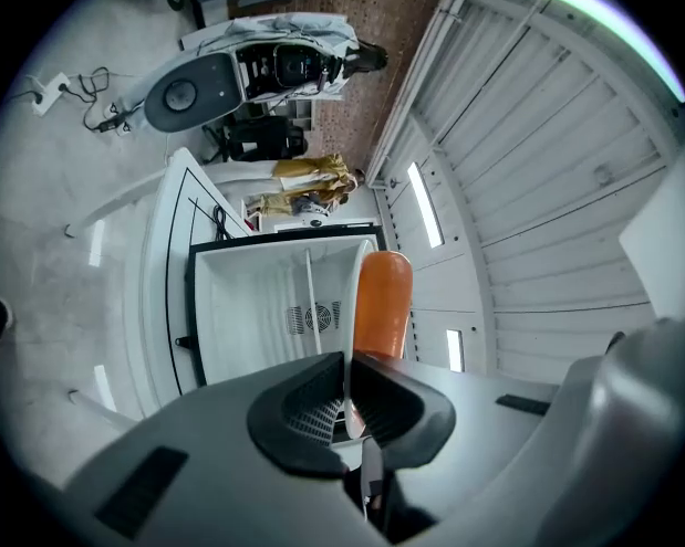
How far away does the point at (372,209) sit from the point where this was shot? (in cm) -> 346.0 cm
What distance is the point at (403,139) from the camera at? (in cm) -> 234.5 cm
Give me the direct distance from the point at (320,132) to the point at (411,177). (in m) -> 1.691 m
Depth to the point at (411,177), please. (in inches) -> 76.1 in
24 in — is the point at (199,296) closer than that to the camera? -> Yes
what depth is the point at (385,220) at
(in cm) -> 337.0 cm
